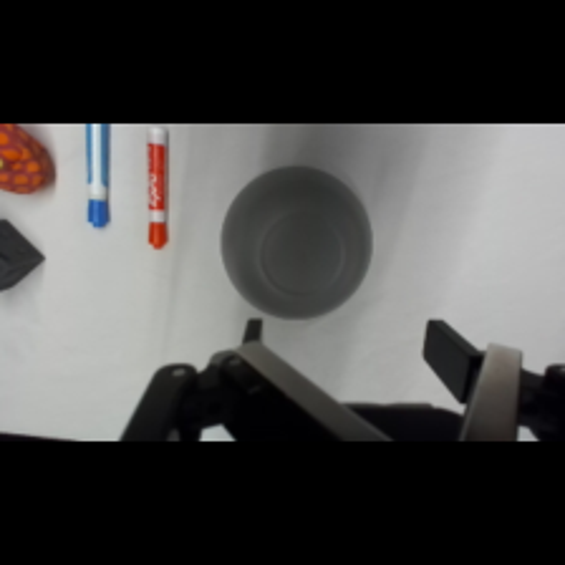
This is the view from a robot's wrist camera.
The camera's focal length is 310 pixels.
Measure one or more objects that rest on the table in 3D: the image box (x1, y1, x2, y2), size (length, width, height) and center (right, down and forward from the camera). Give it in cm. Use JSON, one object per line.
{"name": "gray bowl", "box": [222, 166, 373, 320], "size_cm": [15.2, 14.9, 6.3], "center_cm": [1.5, -4.3, 32.6]}
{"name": "blue marker", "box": [86, 124, 108, 227], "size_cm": [10.1, 1.9, 1.7], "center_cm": [-19.0, -11.0, 32.0]}

